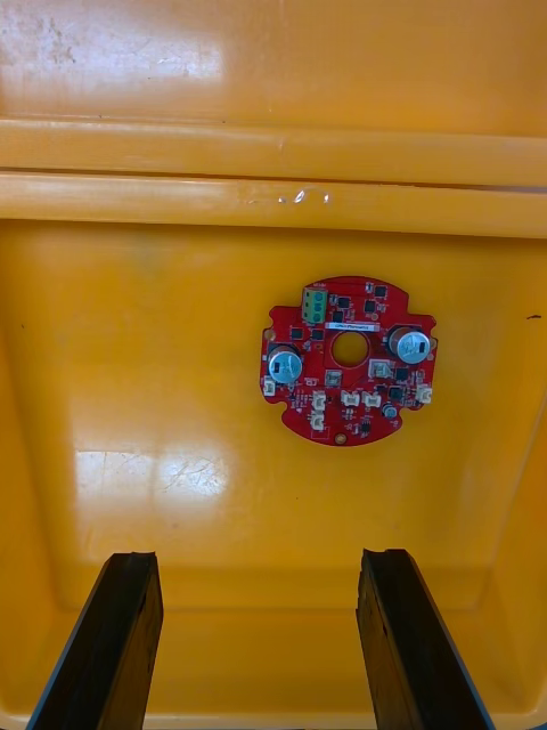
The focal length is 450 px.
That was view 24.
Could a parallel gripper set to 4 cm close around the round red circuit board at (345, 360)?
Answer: No.
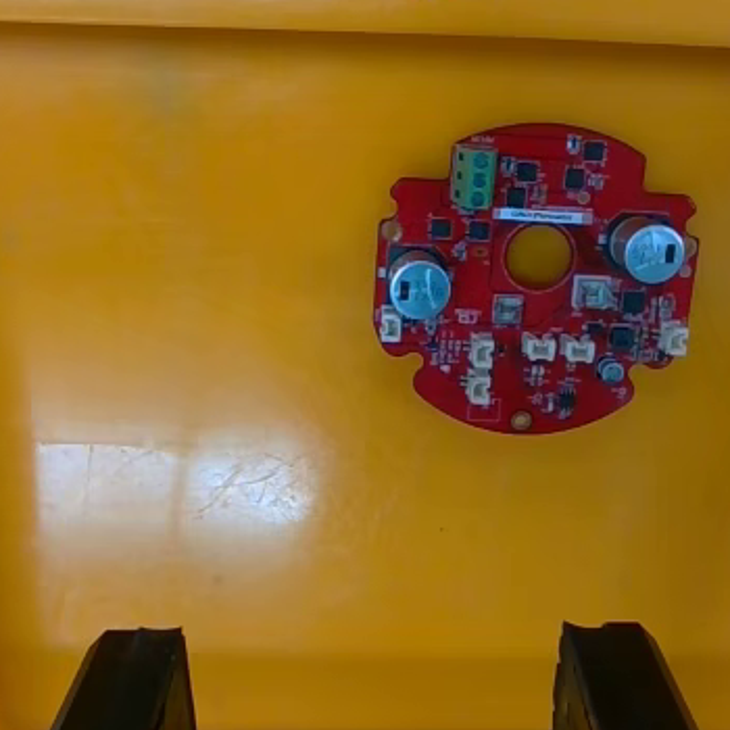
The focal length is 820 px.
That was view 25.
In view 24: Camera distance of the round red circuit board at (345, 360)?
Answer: 23.4 cm.
